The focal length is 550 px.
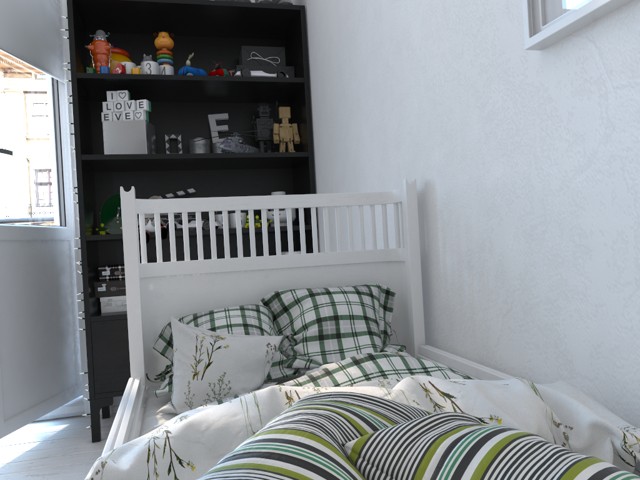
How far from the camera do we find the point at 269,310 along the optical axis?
126cm

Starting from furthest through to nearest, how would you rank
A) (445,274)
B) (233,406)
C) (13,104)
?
(13,104), (445,274), (233,406)

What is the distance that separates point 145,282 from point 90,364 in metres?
1.00

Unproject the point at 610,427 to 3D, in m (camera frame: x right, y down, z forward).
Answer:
(0.26, 0.16, 0.50)

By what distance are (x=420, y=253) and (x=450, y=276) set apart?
16 cm

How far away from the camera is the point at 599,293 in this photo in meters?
0.79

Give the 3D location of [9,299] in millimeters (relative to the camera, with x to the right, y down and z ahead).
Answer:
(-1148, 204, 2051)

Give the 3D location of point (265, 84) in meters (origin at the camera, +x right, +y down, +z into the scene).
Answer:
(-0.22, -0.66, 2.28)

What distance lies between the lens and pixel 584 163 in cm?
80

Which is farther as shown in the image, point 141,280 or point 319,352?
point 141,280

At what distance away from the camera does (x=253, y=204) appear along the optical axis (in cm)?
132

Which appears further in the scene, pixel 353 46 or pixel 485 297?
pixel 353 46

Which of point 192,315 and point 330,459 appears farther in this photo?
point 192,315

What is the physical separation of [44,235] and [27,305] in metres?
0.30

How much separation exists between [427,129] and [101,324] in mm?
1442

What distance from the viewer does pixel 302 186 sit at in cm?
243

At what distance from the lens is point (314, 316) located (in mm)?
1200

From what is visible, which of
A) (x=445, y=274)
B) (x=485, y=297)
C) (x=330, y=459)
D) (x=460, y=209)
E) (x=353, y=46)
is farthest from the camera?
(x=353, y=46)

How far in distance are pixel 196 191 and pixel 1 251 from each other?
2.67 ft

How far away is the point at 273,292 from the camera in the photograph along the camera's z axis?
127cm

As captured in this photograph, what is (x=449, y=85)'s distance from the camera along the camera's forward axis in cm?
117

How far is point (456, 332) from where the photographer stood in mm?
1203

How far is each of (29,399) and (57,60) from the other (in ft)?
4.71
